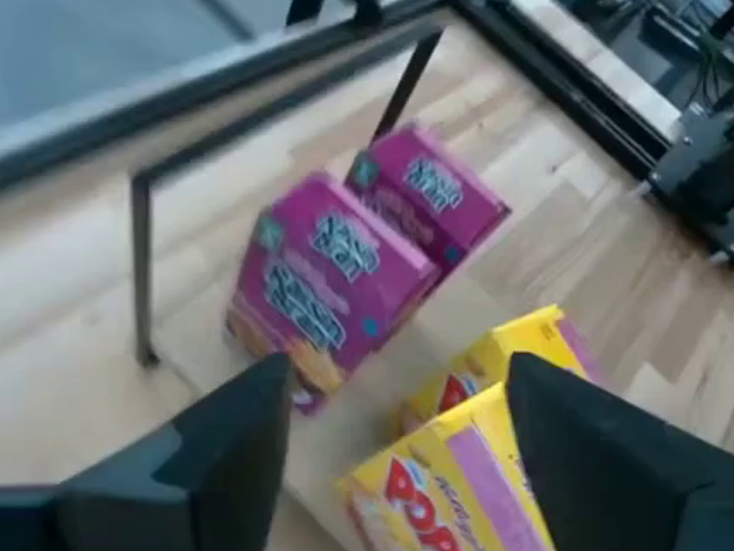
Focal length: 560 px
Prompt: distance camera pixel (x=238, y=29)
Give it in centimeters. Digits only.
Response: 181.4

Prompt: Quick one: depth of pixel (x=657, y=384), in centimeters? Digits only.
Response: 48.0

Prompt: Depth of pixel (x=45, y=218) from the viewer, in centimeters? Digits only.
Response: 36.8

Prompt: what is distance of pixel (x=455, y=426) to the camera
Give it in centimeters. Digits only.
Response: 21.4

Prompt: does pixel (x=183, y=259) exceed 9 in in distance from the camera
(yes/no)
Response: Yes.

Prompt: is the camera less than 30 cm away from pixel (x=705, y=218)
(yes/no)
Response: No.

